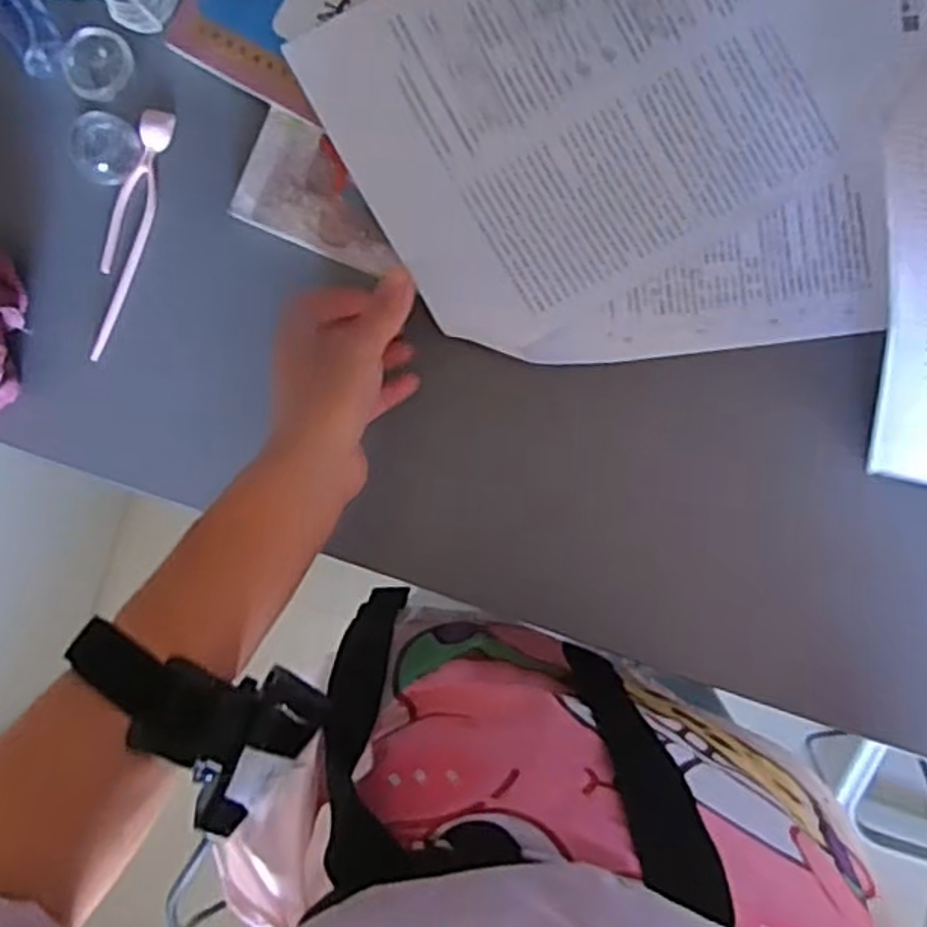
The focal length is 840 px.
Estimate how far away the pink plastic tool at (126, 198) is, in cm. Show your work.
Opposite edges: (160, 110), (94, 363)
Real size across the view ~ 16.1 cm
Apparent size = sqrt((160 - 94)**2 + (363 - 110)**2) = 261 px
Depth = focal length * real size / apparent size = 840 * 16.1 / 261 = 51.8 cm
